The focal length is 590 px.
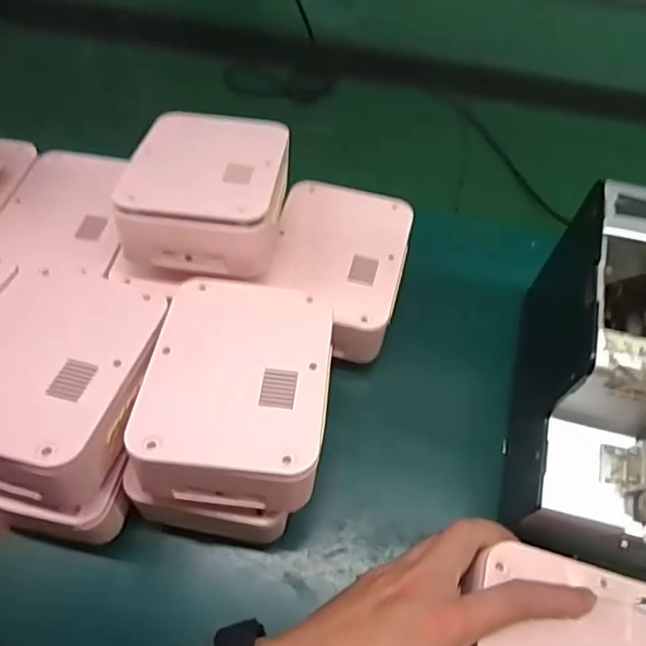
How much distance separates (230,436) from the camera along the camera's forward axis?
0.302 m

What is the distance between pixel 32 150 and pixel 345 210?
0.255 meters

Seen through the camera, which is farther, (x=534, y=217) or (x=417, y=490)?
(x=534, y=217)

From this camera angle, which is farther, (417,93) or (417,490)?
(417,93)

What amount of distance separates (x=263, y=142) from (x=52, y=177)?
18.3 cm

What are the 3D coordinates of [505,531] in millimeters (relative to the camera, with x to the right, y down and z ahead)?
(106, 122, 344)

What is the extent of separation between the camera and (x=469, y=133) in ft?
1.929

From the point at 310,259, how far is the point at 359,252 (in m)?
0.037

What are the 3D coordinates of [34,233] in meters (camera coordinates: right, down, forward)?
(-0.205, -0.063, 0.419)

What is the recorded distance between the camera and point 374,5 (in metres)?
0.816

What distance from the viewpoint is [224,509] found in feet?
1.082

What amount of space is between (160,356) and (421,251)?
0.834 feet

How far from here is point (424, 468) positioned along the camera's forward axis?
0.401 m

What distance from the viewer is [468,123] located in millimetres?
594

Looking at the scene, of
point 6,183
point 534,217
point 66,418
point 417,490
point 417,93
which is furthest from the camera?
point 417,93

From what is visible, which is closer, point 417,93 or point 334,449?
point 334,449

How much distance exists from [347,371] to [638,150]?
0.554 m

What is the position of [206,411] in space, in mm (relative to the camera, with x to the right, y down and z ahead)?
(-61, 46, 310)

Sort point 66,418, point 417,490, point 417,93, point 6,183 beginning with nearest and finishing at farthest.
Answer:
point 66,418 → point 417,490 → point 6,183 → point 417,93

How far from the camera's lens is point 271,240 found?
38.8cm

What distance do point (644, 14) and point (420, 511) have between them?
2.331ft

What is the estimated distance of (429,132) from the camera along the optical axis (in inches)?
24.03

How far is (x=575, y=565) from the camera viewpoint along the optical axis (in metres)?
0.329
